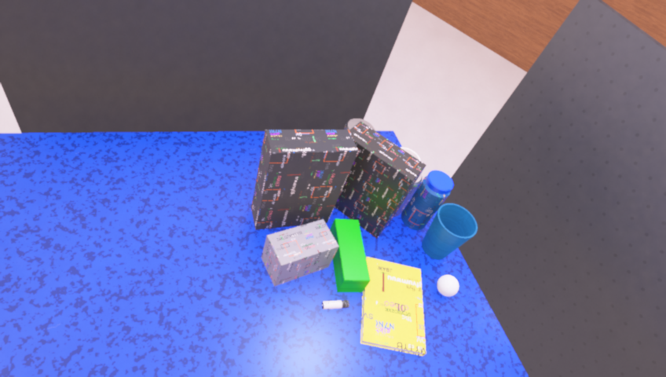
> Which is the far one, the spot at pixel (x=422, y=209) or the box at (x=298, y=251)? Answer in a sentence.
It's the spot at pixel (x=422, y=209).
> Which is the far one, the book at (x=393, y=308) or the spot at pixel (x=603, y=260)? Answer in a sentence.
It's the spot at pixel (x=603, y=260).
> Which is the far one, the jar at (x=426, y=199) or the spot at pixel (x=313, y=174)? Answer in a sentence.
It's the jar at (x=426, y=199).
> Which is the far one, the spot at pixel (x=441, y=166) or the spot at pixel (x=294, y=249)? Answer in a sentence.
It's the spot at pixel (x=441, y=166).
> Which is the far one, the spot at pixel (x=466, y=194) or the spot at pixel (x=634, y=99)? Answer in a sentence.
It's the spot at pixel (x=466, y=194).
